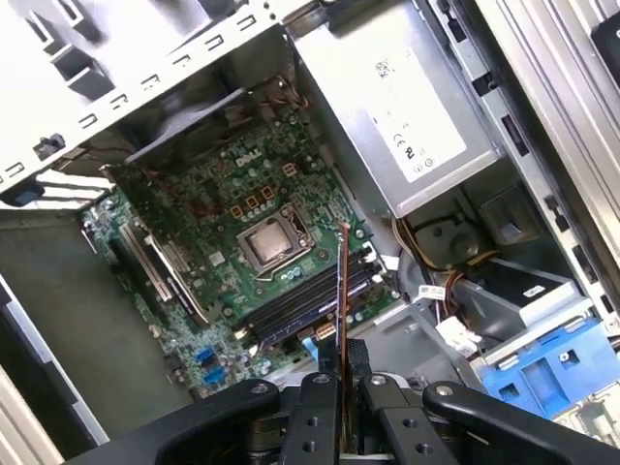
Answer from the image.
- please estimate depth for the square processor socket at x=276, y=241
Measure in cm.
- roughly 38.5 centimeters
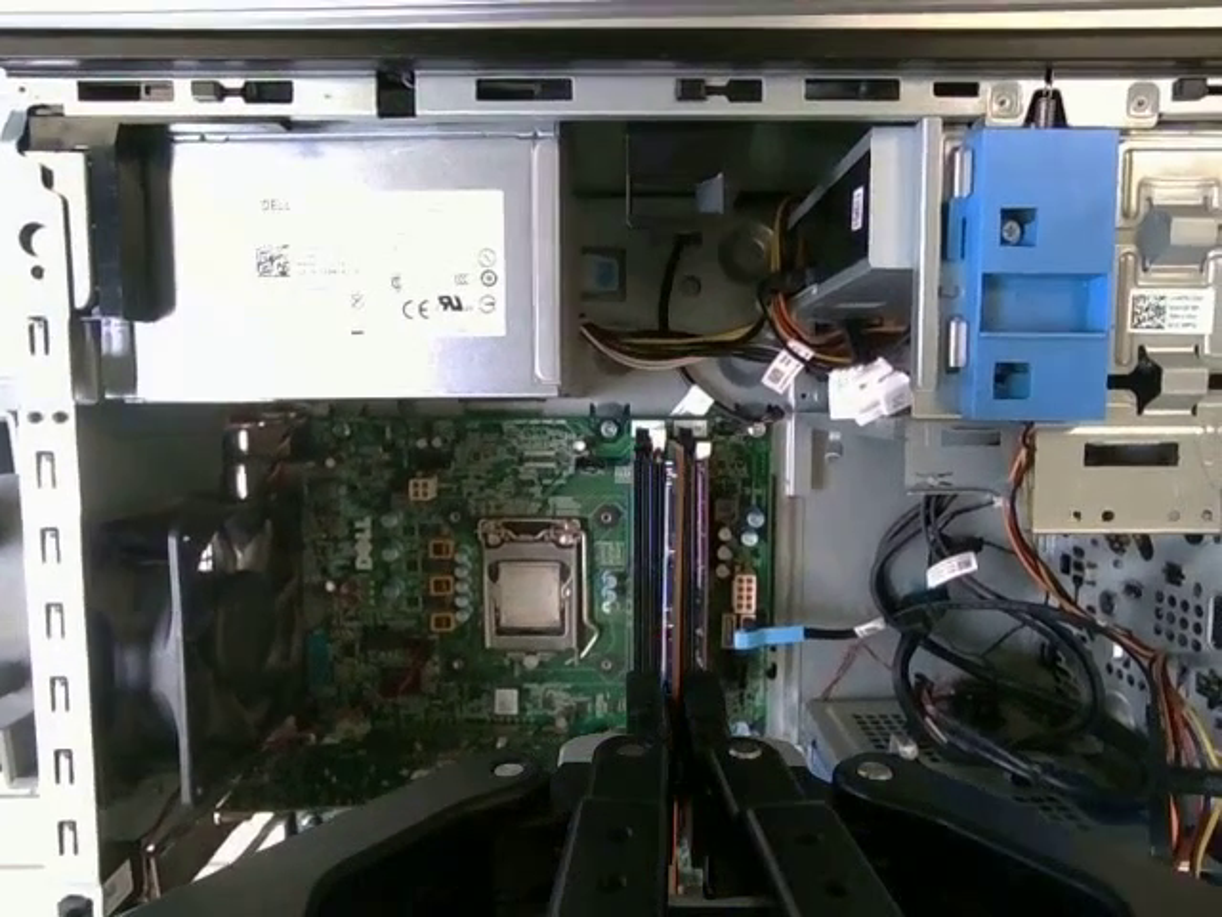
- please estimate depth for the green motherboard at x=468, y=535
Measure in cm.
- roughly 37.5 centimeters
